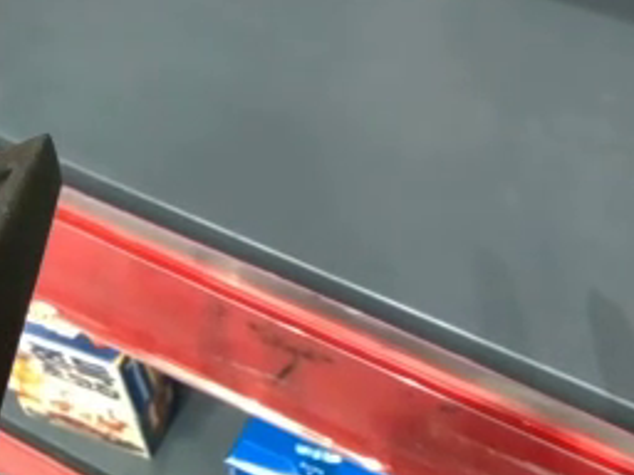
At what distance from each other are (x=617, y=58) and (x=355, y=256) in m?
0.131

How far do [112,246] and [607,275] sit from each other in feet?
0.497

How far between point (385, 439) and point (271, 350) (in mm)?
43

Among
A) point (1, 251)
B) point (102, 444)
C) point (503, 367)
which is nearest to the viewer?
point (1, 251)

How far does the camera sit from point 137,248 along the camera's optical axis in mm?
255

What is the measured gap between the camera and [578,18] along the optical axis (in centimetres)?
30.2

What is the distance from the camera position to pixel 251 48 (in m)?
0.284

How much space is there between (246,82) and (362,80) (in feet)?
0.131

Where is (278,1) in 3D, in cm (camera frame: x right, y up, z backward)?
(-1.4, 8.7, -29.7)

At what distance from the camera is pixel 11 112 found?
26.3cm

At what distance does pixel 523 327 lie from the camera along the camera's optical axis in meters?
0.234

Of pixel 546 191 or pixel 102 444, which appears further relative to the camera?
pixel 102 444

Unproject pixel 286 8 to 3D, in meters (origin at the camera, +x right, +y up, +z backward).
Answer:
(-0.012, 0.084, -0.296)

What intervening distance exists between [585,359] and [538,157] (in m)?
0.071

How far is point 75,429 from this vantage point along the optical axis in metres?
0.609

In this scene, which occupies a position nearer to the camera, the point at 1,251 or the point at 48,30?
the point at 1,251

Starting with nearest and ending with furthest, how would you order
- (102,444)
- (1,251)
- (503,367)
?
(1,251), (503,367), (102,444)

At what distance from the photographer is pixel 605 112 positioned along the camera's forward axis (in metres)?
0.279

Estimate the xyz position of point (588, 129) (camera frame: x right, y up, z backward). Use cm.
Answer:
(9.1, 3.7, -27.5)

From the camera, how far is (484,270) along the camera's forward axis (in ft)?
0.798

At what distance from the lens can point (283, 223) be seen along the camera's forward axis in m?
0.247

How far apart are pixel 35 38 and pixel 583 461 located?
22.1 centimetres

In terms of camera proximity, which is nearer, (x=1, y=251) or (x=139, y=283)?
(x=1, y=251)
